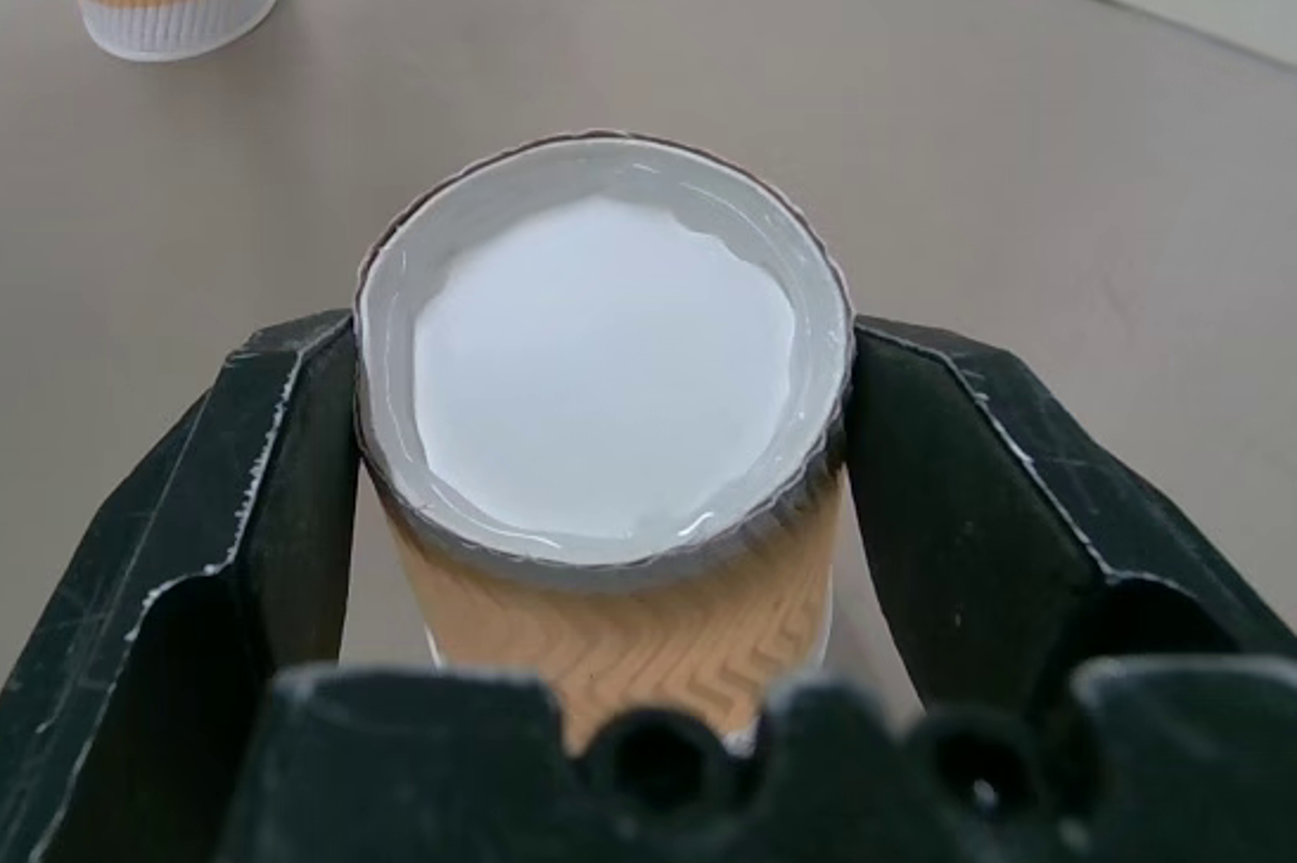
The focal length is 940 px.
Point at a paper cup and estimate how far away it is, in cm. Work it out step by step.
Location: (603, 323)
Opposite edges: (364, 445), (838, 433)
Span in the image = sqrt((838 - 364)^2 + (445 - 433)^2) = 474 px
Physical span ≈ 4.7 cm
Depth = focal length * physical span / span in the image = 940 * 4.7 / 474 = 9.3 cm
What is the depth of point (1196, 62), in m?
0.27
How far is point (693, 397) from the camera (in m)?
0.09
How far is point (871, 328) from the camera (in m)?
0.10
